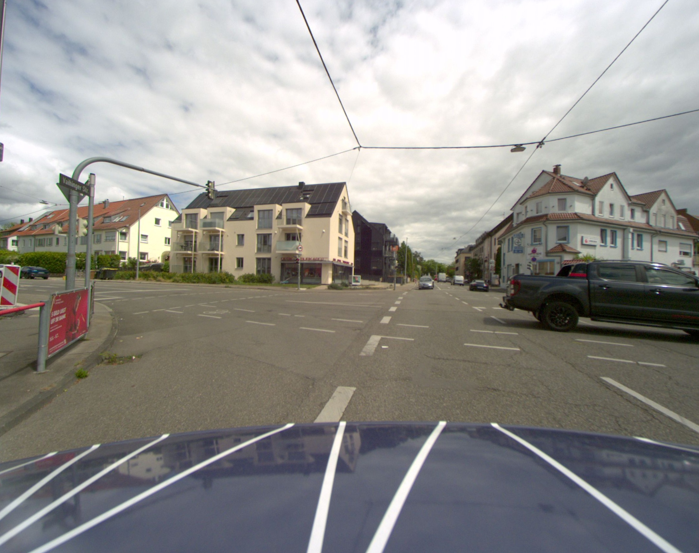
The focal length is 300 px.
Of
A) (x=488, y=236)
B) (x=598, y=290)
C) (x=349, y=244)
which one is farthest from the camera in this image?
(x=488, y=236)

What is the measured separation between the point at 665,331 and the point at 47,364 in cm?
1174

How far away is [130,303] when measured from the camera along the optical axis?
1247 cm

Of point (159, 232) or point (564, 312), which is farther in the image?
point (159, 232)

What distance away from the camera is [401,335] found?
7.63m

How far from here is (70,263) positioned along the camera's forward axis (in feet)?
30.3

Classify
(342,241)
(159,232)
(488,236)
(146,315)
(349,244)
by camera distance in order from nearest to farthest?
(146,315), (342,241), (349,244), (159,232), (488,236)

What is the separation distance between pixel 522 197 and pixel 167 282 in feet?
138

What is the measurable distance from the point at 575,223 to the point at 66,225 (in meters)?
37.4

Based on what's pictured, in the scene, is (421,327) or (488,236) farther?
(488,236)

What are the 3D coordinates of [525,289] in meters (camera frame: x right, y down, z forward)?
(4.55, 0.34, 7.81)

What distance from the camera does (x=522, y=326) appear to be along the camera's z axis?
29.4 ft

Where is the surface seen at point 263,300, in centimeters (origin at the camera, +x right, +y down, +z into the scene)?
(-454, 125, 1523)

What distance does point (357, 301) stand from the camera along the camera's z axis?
16356 mm

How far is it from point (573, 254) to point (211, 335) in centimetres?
3328

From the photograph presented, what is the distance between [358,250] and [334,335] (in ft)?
137

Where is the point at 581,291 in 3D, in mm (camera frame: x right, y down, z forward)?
(5639, 367, 7364)

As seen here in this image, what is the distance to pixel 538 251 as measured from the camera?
1072 inches

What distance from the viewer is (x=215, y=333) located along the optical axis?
7442 mm

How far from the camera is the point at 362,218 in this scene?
4896 cm

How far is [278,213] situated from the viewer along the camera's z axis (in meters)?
33.5

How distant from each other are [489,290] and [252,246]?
1191 inches

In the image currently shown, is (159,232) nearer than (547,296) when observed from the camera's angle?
No
